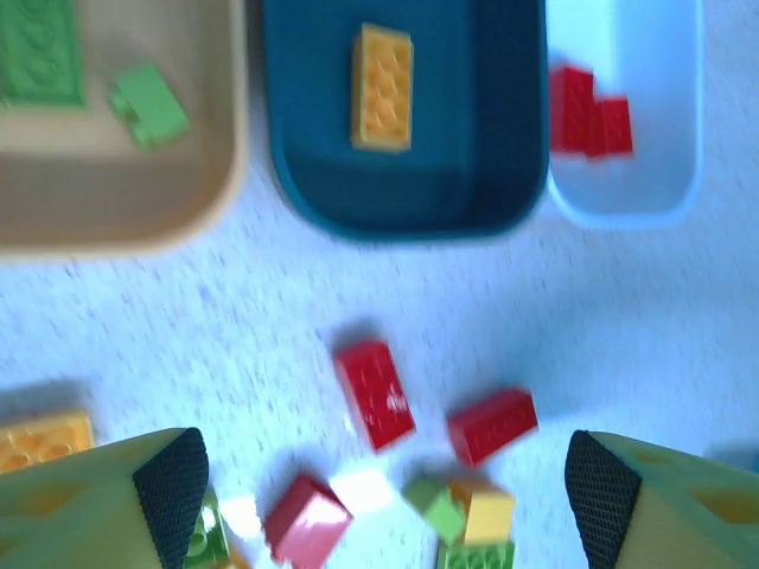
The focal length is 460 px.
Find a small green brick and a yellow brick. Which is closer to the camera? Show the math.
Small green brick: at (428, 494), depth ≈ 30.3 cm
Yellow brick: at (383, 52), depth ≈ 27.1 cm
Depths: 27.1 < 30.3
Closer to the camera: yellow brick
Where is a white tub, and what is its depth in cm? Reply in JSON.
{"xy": [642, 46], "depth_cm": 37.1}
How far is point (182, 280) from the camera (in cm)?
25.4
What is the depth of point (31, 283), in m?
0.224
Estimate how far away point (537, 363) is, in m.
0.368
